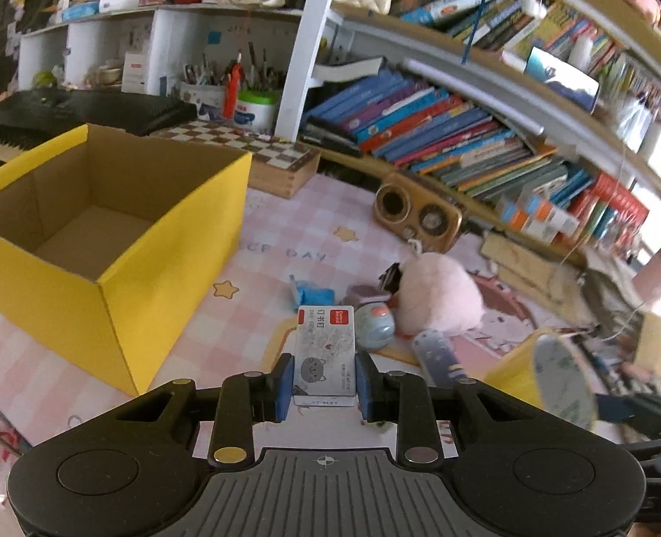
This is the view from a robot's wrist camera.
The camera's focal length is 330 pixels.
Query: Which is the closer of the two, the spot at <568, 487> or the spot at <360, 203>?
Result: The spot at <568, 487>.
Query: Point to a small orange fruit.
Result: No small orange fruit in this image.
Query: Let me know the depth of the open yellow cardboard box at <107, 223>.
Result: 33.8 centimeters.
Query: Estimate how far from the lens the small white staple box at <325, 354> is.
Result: 14.5 centimeters.
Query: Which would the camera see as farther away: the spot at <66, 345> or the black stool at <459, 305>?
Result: No black stool visible.
